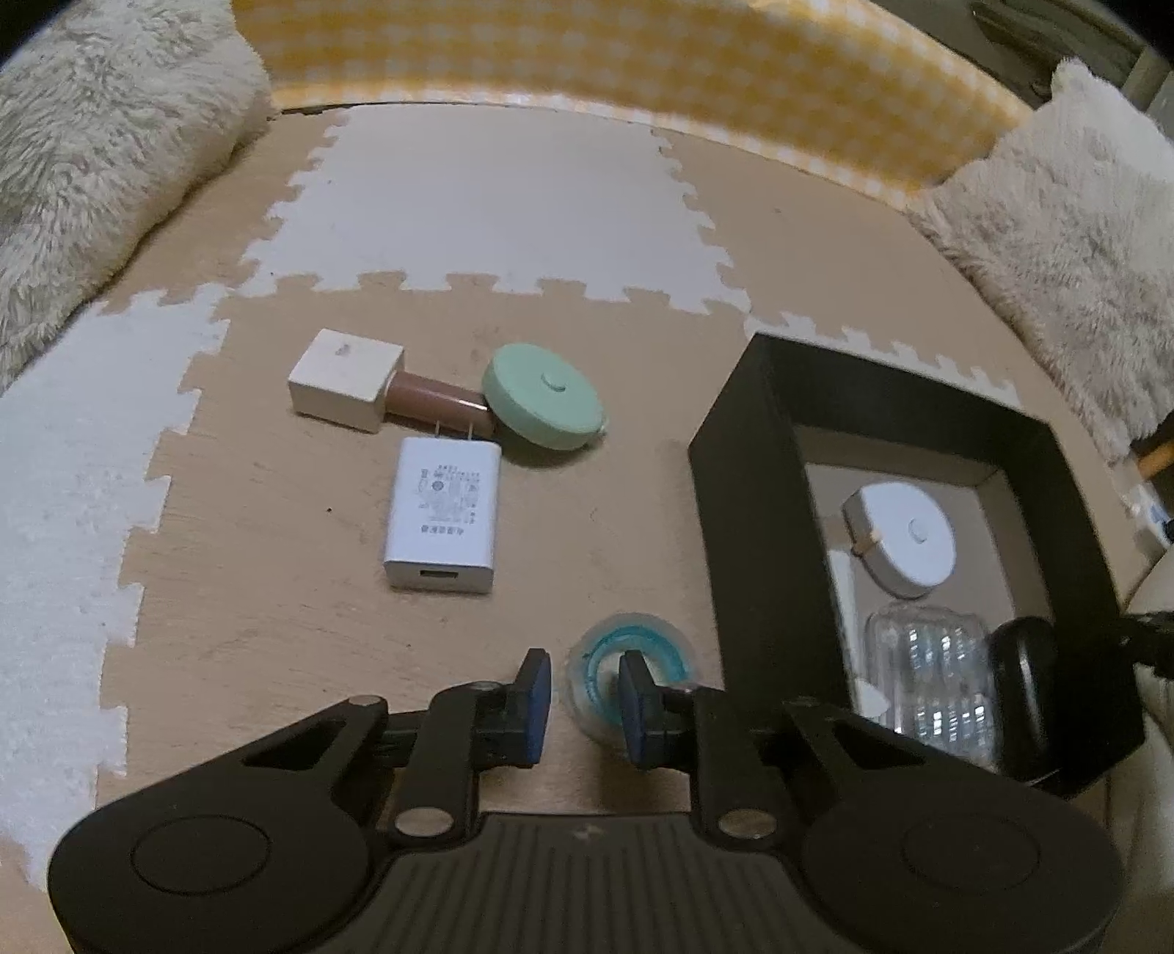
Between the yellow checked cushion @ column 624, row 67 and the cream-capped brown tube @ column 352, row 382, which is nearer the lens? Should be the cream-capped brown tube.
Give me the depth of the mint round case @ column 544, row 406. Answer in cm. It's 19.6 cm away.
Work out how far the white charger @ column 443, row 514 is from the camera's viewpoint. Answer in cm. I'd estimate 17.0 cm.
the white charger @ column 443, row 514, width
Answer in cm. About 3.4 cm.
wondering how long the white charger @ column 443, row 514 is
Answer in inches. Estimated 2.0 in.
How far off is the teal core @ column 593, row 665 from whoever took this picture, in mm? Roughly 173 mm.
